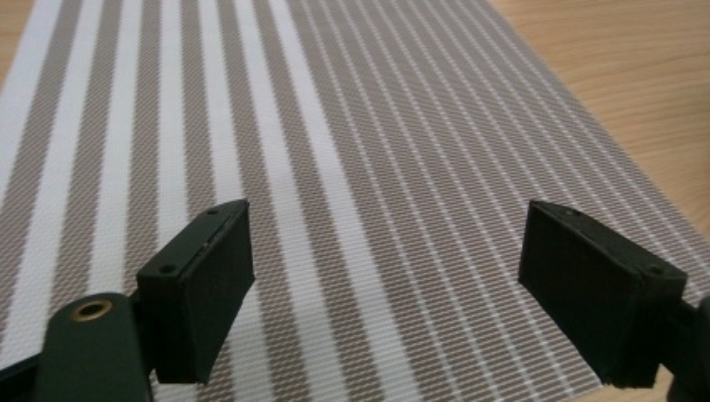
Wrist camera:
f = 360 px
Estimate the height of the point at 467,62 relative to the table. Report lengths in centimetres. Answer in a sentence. It's 0.0cm up.
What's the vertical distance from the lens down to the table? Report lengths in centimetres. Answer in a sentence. It's 12.9cm up.
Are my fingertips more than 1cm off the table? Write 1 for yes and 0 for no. 1
